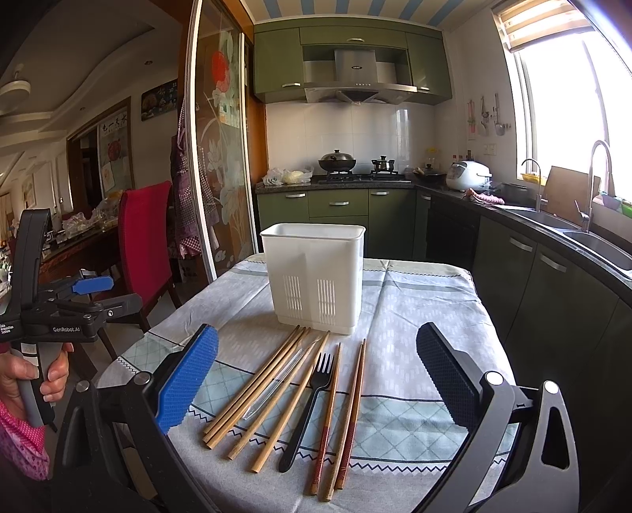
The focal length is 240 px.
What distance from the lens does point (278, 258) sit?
0.34 metres

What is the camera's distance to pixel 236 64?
4.104 feet

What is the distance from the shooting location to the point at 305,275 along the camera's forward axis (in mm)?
341

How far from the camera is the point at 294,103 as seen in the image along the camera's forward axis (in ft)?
6.61

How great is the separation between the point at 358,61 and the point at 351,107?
1.681 feet

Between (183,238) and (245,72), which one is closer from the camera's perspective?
(183,238)

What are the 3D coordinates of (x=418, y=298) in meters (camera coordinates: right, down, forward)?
(0.203, 0.073, 0.441)

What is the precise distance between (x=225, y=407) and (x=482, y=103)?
225.9cm

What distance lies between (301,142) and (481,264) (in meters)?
1.90

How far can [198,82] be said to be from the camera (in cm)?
84.1

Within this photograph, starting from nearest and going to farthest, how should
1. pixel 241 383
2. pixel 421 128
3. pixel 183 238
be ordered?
1. pixel 241 383
2. pixel 183 238
3. pixel 421 128

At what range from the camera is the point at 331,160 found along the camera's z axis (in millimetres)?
1870

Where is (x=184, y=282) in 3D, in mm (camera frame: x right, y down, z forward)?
(-1261, 212, 2132)

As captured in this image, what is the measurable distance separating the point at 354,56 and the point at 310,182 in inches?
49.93

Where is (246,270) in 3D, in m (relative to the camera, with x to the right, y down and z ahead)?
(-0.174, 0.026, 0.614)

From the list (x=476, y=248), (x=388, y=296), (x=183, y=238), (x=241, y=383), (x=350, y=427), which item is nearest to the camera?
(x=350, y=427)

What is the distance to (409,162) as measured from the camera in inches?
85.81

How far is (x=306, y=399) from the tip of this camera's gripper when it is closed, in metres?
0.18

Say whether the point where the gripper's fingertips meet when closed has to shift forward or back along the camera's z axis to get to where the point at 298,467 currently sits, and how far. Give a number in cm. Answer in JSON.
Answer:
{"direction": "forward", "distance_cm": 4.5}

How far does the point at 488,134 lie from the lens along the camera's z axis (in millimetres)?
1322

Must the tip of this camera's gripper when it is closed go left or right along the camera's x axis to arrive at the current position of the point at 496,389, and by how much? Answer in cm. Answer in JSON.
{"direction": "right", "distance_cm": 6.0}

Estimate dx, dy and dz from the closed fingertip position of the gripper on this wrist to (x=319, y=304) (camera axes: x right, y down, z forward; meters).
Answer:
(0.007, 0.029, 0.226)

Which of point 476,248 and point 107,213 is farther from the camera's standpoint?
point 107,213

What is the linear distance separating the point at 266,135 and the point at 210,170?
128.4 cm

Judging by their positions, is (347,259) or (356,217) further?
(356,217)

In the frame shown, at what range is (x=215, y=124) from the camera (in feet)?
3.60

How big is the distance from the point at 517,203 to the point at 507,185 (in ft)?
0.46
